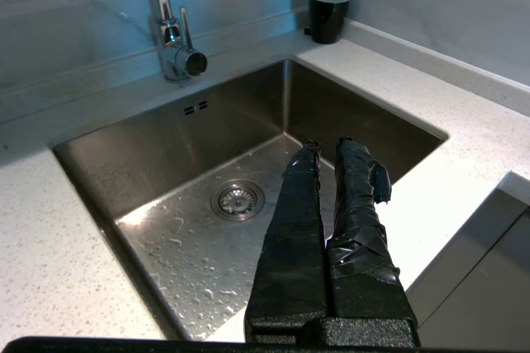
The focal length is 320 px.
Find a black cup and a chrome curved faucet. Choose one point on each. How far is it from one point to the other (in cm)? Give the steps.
Black cup: at (334, 15), depth ≈ 70.6 cm
Chrome curved faucet: at (183, 60), depth ≈ 53.4 cm
Offset in the image plane ≈ 32.1 cm
Depth offset = 70.6 - 53.4 = 17.2 cm
Straight-line distance = √(offset in the image plane² + depth offset²) = √(32.1² + 17.2²) = 36.4 cm
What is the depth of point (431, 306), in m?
0.778
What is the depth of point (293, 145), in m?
0.822
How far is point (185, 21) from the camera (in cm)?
54.4
